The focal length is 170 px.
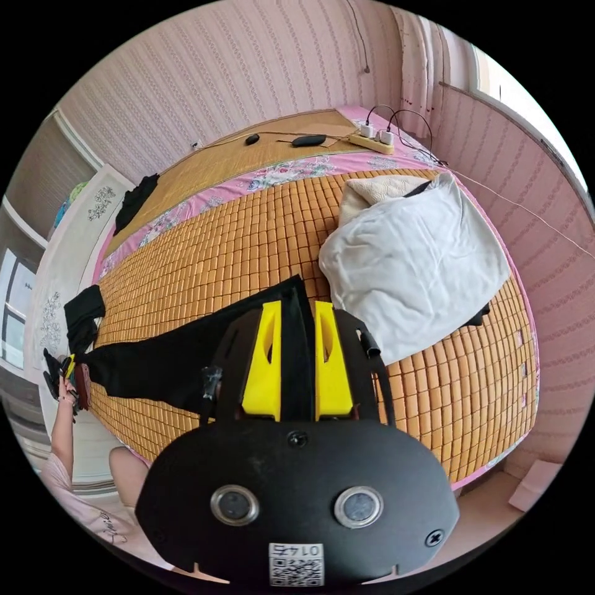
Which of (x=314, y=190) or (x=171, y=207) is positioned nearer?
(x=314, y=190)

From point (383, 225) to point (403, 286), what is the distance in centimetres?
8.1

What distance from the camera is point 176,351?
0.323 metres

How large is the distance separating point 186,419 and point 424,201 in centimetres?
56.6

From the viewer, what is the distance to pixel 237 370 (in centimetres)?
7.2

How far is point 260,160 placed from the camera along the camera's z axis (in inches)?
20.50

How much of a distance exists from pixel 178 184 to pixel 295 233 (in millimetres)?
849

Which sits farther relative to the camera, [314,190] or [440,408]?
[314,190]

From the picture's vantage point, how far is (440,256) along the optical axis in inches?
7.22

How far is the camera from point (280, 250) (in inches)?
13.60

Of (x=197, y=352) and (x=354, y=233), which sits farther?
(x=197, y=352)

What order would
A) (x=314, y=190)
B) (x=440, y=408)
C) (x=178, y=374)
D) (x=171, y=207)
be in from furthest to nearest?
1. (x=171, y=207)
2. (x=314, y=190)
3. (x=178, y=374)
4. (x=440, y=408)

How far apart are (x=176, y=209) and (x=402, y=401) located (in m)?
0.912

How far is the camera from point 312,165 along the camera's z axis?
44.4 cm

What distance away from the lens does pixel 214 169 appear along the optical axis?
1.942 ft

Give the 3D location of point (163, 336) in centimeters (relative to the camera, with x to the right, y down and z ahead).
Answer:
(-33.0, 7.8, 34.5)

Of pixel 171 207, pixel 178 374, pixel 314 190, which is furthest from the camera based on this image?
pixel 171 207

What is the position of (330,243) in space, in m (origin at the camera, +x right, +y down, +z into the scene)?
(0.045, -0.089, 0.240)

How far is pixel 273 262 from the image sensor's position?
0.339 meters

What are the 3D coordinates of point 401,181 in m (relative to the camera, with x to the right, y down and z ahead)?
(0.168, -0.204, 0.216)

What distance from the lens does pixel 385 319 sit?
0.206 m

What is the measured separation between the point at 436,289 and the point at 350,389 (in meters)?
0.209

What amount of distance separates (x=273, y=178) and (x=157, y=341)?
0.561 metres
